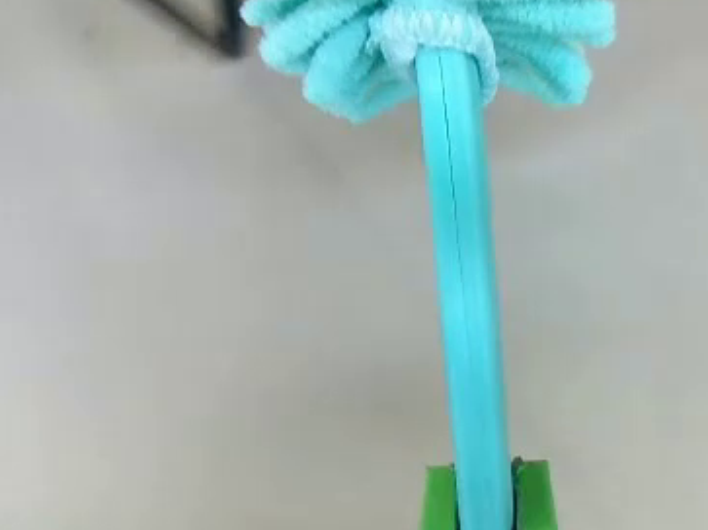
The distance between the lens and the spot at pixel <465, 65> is 114 mm.
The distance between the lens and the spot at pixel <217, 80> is 358 mm.
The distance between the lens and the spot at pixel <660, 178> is 336 mm.
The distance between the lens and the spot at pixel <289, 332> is 362 mm.
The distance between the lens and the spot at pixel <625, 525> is 347 mm.
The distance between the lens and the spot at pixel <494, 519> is 116 mm.
